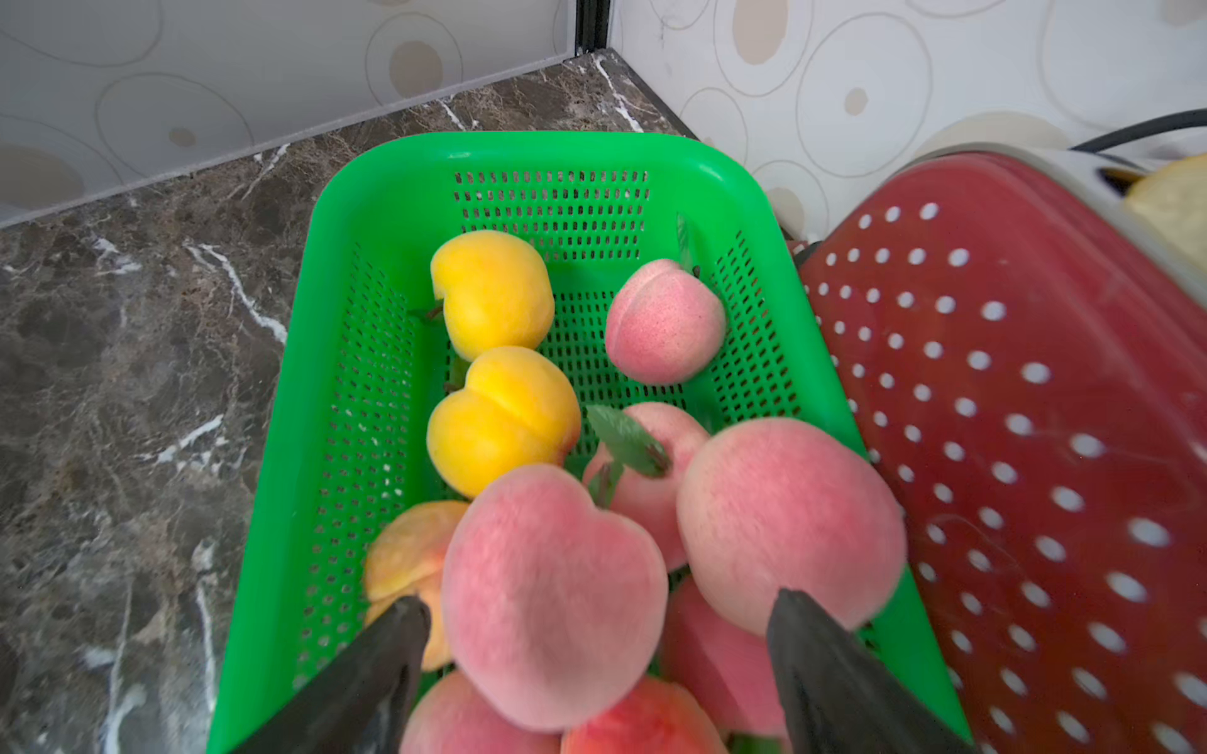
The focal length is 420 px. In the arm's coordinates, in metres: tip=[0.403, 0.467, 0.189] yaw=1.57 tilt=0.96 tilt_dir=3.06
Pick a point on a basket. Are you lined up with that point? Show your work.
Basket: pixel (522, 146)
Going straight down, the gripper lands at: (588, 615)
Offset right in the picture ≈ -0.046 m
Offset up in the picture ≈ 0.244 m
Picture right, in the arm's axes = (cos(yaw), sin(yaw)) = (cos(1.57), sin(1.57)) = (0.001, 1.000)
Picture up, in the arm's axes = (-sin(yaw), cos(yaw)) = (-1.000, 0.001)
Move = offset right × picture right + offset up × picture up = -0.046 × (0.001, 1.000) + 0.244 × (-1.000, 0.001) = (-0.244, -0.046) m
New position = tip + move = (0.403, 0.467) + (-0.244, -0.046) = (0.159, 0.421) m
Distance to move = √((-0.244)² + (-0.046)²) = 0.248 m
Lined up (within 0.02 m)? 0.248 ≥ 0.02, so no
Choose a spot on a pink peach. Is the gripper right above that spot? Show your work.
Pink peach: pixel (555, 587)
Going straight down, the gripper lands at: (588, 615)
Offset right in the picture ≈ -0.011 m
Offset up in the picture ≈ 0.007 m
Picture right, in the arm's axes = (cos(yaw), sin(yaw)) = (cos(1.57), sin(1.57)) = (0.001, 1.000)
Picture up, in the arm's axes = (-sin(yaw), cos(yaw)) = (-1.000, 0.001)
Move = offset right × picture right + offset up × picture up = -0.011 × (0.001, 1.000) + 0.007 × (-1.000, 0.001) = (-0.007, -0.011) m
New position = tip + move = (0.403, 0.467) + (-0.007, -0.011) = (0.396, 0.456) m
Distance to move = √((-0.007)² + (-0.011)²) = 0.013 m
Lined up (within 0.02 m)? 0.013 < 0.02, so yes
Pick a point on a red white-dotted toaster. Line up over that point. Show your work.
Red white-dotted toaster: pixel (1013, 423)
Going straight down, the gripper lands at: (588, 615)
Offset right in the picture ≈ 0.143 m
Offset up in the picture ≈ 0.056 m
Picture right, in the arm's axes = (cos(yaw), sin(yaw)) = (cos(1.57), sin(1.57)) = (0.001, 1.000)
Picture up, in the arm's axes = (-sin(yaw), cos(yaw)) = (-1.000, 0.001)
Move = offset right × picture right + offset up × picture up = 0.143 × (0.001, 1.000) + 0.056 × (-1.000, 0.001) = (-0.056, 0.143) m
New position = tip + move = (0.403, 0.467) + (-0.056, 0.143) = (0.347, 0.610) m
Distance to move = √((-0.056)² + 0.143²) = 0.154 m
Lined up already (within 0.02 m)? 0.154 ≥ 0.02, so no
